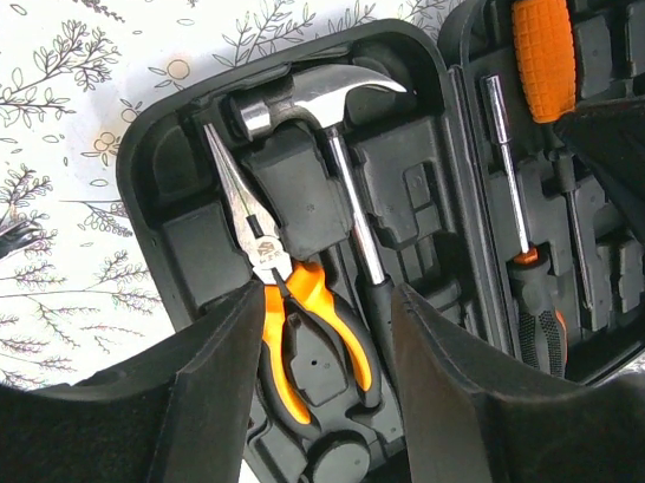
- Would sliding the pliers located at (301, 280) a little rightward in the image bring it nearer to the screwdriver located at (542, 340)?
- yes
- After mirroring the image left-to-right, would the pliers located at (301, 280) sit to the right or left of the screwdriver located at (542, 340)?
- right
